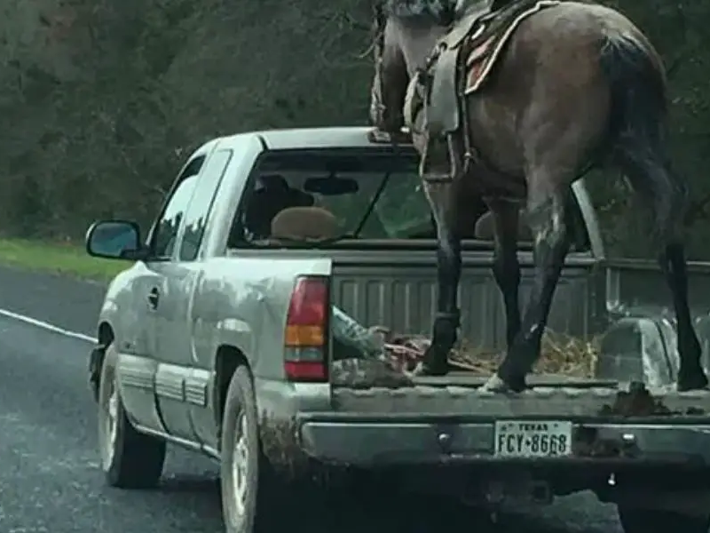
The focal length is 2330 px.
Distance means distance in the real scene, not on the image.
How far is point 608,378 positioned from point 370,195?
6.29ft

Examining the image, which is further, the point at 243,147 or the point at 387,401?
the point at 243,147

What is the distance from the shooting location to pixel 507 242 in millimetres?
9654

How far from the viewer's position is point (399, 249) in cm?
1077

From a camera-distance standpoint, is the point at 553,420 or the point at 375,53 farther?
the point at 375,53

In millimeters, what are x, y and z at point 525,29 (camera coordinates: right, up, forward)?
(669, 926, 9139)

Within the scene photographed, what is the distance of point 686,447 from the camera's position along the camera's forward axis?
8691 millimetres

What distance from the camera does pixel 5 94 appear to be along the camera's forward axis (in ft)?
212

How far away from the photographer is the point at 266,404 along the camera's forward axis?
8786 mm

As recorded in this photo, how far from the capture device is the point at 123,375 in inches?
457

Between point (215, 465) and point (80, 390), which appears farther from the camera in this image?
point (80, 390)

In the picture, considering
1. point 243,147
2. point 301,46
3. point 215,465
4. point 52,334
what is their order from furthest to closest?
point 301,46
point 52,334
point 215,465
point 243,147

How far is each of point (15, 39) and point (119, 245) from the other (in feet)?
181

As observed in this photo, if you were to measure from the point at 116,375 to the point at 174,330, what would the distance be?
1431mm

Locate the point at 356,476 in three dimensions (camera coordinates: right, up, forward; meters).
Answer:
(0.01, -0.79, 8.84)

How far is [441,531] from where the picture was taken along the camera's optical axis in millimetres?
10426

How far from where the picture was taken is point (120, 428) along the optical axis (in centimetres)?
1197

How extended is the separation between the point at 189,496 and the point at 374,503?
1.03 meters

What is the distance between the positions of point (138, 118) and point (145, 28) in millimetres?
2672

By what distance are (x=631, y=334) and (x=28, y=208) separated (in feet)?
190

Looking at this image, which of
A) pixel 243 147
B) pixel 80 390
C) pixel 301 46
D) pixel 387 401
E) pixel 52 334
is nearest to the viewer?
pixel 387 401

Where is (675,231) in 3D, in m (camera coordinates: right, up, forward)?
(1.24, 0.13, 9.00)

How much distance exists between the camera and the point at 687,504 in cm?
918
